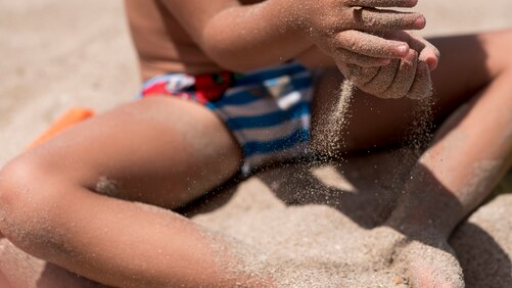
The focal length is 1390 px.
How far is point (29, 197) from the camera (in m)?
1.43
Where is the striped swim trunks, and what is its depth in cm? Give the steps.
Location: (252, 107)
Opposite edges: (146, 81), (310, 126)
Size in the image = sqrt((310 - 146)^2 + (126 - 81)^2) = 170 px
True size: about 20.0 cm
Depth = focal length * true size / size in the image = 1390 * 20.0 / 170 = 163.5 cm
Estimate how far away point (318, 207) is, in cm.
154.5
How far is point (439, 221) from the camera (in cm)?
151.3
